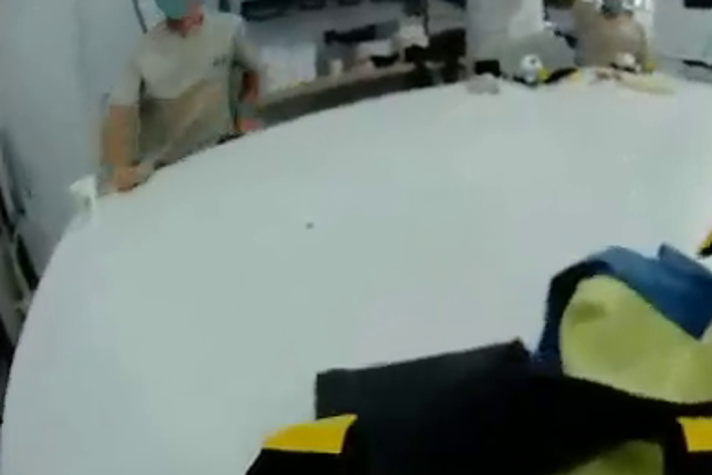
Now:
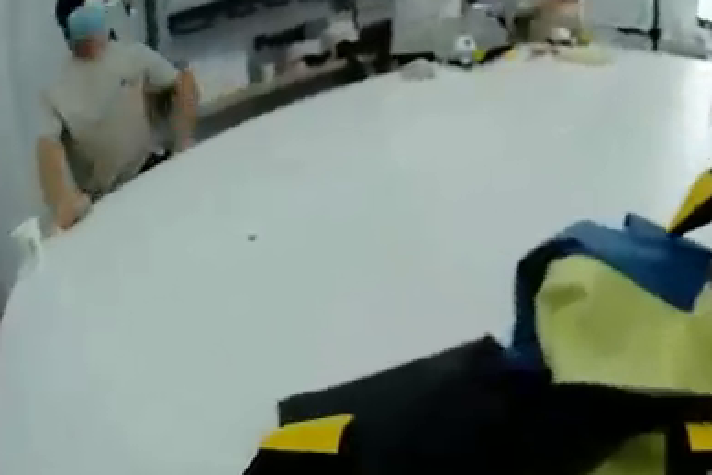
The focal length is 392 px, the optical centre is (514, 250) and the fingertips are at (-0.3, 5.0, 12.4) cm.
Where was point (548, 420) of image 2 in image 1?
[557, 418]
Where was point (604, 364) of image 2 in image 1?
[613, 376]
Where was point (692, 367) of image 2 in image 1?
[690, 389]
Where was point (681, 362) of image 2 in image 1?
[682, 383]
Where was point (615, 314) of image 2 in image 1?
[631, 335]
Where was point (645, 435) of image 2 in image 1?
[638, 440]
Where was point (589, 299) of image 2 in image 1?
[610, 319]
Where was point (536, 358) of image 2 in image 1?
[556, 366]
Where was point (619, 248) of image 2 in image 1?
[644, 275]
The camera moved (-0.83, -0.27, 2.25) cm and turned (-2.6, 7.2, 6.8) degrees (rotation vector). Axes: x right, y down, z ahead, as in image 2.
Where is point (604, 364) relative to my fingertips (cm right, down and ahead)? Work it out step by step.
Same point in image 1: (613, 376)
Lens distortion: too large to triangulate
Estimated depth ~ 18.5 cm
Right of the camera ~ 4.5 cm
Down from the camera ~ 5.6 cm
Offset = (right, down, depth) - fingertips = (4.5, 5.6, 18.5) - (-0.3, 5.0, 12.4) = (4.8, 0.6, 6.1) cm
Would closing now pinch that exact spot? no
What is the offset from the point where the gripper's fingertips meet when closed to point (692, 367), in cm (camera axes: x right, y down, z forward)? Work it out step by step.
Same point in image 1: (690, 389)
Lens distortion: too large to triangulate
Estimated depth ~ 16.9 cm
Right of the camera ~ 8.6 cm
Down from the camera ~ 5.7 cm
Offset = (right, down, depth) - fingertips = (8.6, 5.7, 16.9) - (-0.3, 5.0, 12.4) = (8.9, 0.7, 4.5) cm
Would closing now pinch that exact spot? no
